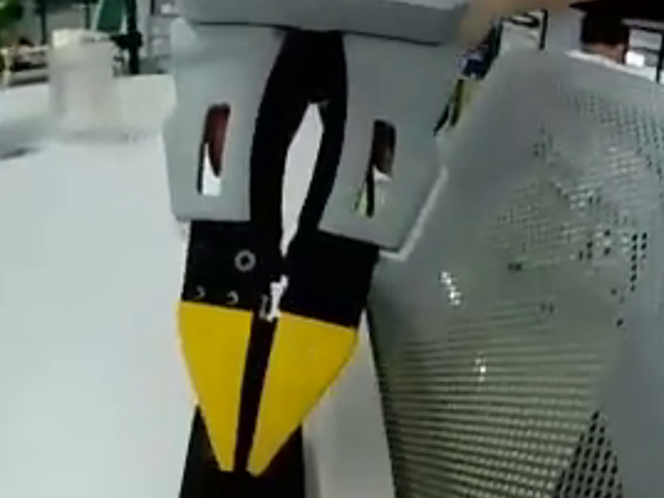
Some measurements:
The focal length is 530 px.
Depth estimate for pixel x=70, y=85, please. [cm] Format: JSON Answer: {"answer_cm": 54}
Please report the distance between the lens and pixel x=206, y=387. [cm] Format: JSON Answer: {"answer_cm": 14}
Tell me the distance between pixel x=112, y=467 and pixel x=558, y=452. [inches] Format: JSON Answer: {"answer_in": 6}
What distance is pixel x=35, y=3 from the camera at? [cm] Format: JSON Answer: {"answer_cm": 506}
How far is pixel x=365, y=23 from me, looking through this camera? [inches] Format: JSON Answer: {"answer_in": 5}
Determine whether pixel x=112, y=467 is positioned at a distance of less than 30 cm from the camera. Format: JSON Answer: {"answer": true}
